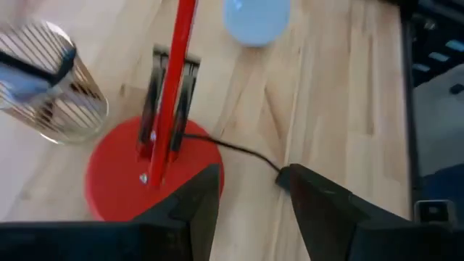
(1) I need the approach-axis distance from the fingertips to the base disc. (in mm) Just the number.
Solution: 107
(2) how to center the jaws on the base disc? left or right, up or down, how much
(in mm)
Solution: left by 128 and down by 89
